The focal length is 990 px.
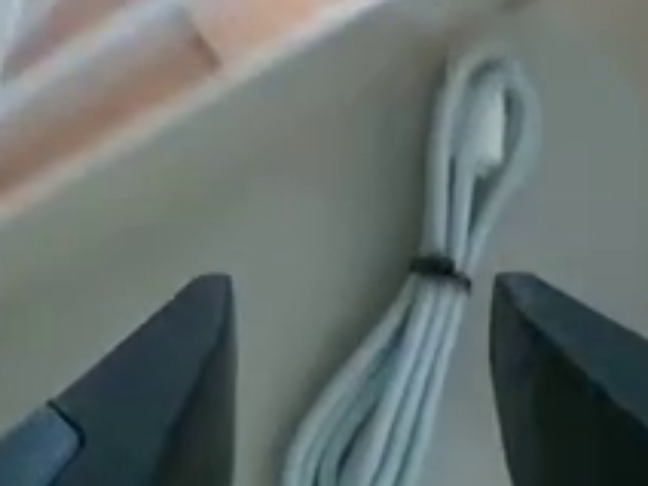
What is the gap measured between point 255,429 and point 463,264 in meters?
0.056

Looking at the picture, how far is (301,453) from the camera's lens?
21.0cm

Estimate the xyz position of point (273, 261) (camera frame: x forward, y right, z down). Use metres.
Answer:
(0.214, -0.011, 0.004)

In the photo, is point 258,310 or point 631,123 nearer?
point 258,310

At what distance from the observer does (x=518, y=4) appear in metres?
0.225

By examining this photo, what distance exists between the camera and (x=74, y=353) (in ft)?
0.659

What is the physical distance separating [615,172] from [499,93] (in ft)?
0.120

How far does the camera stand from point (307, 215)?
0.712 feet

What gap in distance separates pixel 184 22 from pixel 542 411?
146 millimetres

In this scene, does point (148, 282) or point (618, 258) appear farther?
point (618, 258)

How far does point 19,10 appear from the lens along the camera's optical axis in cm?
15.3

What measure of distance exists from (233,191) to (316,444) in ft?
0.184

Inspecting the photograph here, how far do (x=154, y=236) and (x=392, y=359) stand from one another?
5.7cm

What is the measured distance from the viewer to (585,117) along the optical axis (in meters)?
0.231

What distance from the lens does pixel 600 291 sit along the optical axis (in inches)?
9.21

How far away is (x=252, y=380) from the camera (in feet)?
0.692

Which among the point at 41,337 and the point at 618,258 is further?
the point at 618,258

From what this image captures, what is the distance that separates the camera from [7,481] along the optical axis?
64 millimetres

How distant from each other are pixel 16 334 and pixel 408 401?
0.082 m

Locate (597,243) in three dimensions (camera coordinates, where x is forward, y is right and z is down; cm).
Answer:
(23.4, 6.3, 0.0)

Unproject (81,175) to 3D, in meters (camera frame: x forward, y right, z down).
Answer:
(0.166, -0.041, -0.011)
